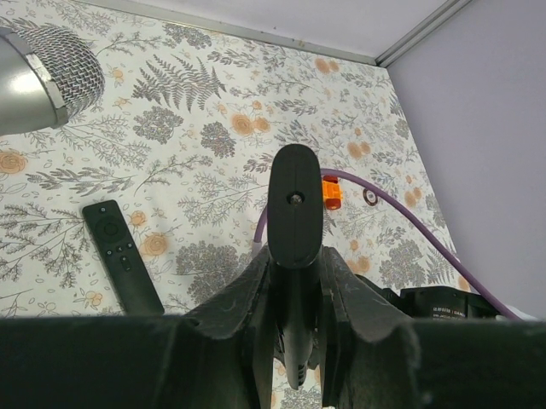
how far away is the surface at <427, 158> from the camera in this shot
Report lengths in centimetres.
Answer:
about 91.0 cm
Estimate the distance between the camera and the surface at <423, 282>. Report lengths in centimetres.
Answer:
about 74.1 cm
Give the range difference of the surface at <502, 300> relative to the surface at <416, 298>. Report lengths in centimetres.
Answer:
about 47.5 cm
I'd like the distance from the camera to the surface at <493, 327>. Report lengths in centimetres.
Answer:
about 3.1 cm
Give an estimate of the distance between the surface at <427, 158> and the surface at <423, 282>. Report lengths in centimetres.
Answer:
about 34.0 cm
